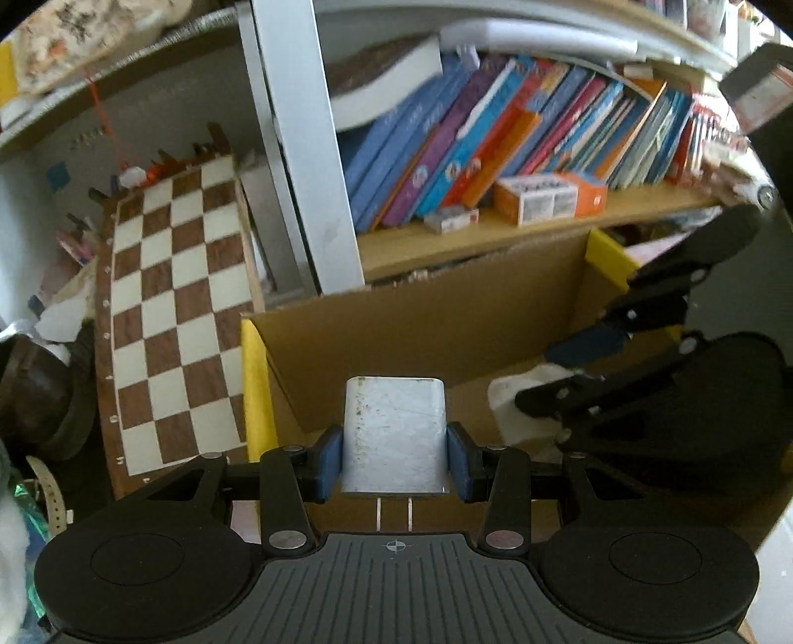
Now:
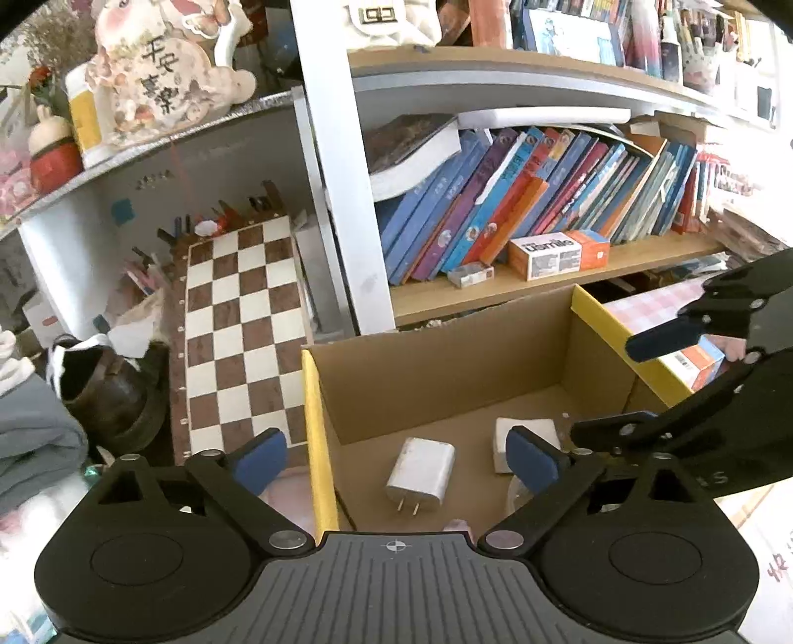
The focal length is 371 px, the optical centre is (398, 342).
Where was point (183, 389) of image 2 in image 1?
[110, 378]
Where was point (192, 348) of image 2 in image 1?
[119, 325]
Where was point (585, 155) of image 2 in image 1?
[581, 90]
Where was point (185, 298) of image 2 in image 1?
[111, 264]
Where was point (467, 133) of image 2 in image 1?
[447, 57]
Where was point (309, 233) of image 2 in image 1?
[258, 174]
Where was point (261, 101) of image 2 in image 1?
[200, 22]
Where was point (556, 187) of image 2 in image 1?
[549, 124]
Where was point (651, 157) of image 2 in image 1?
[649, 100]
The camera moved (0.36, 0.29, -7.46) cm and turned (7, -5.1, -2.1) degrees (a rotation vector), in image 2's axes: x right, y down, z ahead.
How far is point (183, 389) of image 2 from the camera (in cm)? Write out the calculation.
Match in image 1: (110, 378)
Lens distortion: too large to triangulate
Estimated depth ≈ 30.8 cm
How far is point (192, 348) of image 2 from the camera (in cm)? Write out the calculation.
Match in image 1: (119, 325)
Lens distortion: too large to triangulate
Estimated depth ≈ 32.6 cm
